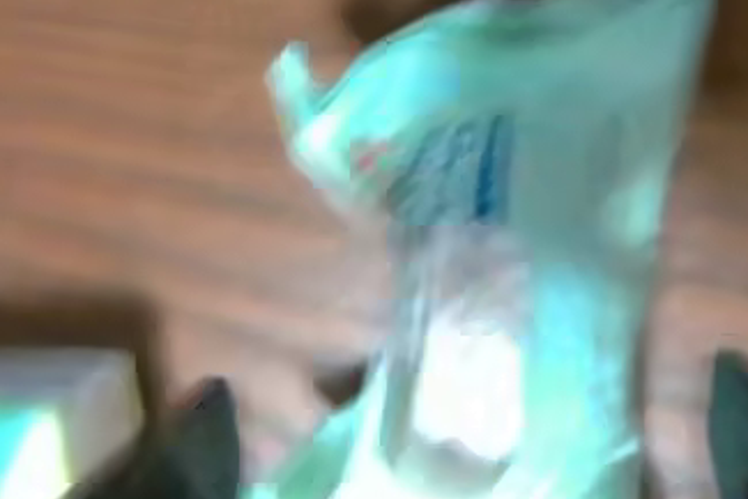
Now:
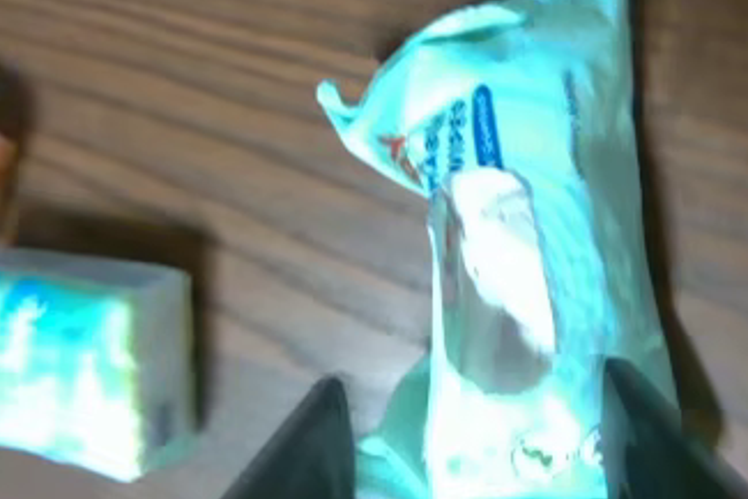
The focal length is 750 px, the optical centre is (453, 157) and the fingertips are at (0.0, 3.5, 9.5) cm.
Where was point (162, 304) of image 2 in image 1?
[102, 403]
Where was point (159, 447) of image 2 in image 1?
out of view
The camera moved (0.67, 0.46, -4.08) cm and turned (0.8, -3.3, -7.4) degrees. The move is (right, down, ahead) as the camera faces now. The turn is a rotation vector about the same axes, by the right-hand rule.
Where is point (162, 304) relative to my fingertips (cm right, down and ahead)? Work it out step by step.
Match in image 1: (102, 403)
Lens distortion: small
Without the rotation = (102, 403) rotated by (-0.8, 3.3, 7.4) degrees = (123, 365)
Disparity in y = 365 - 304 = 61 px
Pixels from centre = 365 - 157 = 208 px
Depth = (focal length * move down - pixels from centre * move ahead) / disparity = (750 * 0.46 - 208 * (-4.08)) / 61 = (345 - (-848.64)) / 61 = 1193.64 / 61 = 19.6 cm
Right of the camera = (x - centre x) * depth / focal length = (162 - 453) * 19.6 / 750 = -7.6 cm
Down from the camera = (y - centre y) * depth / focal length = (304 - 157) * 19.6 / 750 = 3.8 cm
From the fingertips = (right, down, depth) - fingertips = (-7.6, 3.8, 19.6) - (0.0, 3.5, 9.5) = (-7.6, 0.3, 10.1) cm
Between the fingers? no
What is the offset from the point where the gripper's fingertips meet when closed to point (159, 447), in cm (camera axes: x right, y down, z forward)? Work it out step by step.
Match in image 1: out of view, so can't triangulate
Depth by eye: about 20.3 cm
Right of the camera = (x - centre x) * depth / focal length = (159 - 453) * 20.3 / 750 = -8.0 cm
Down from the camera = (y - centre y) * depth / focal length = (447 - 157) * 20.3 / 750 = 7.8 cm
From the fingertips = (right, down, depth) - fingertips = (-8.0, 7.8, 20.3) - (0.0, 3.5, 9.5) = (-8.0, 4.3, 10.8) cm
Between the fingers? no
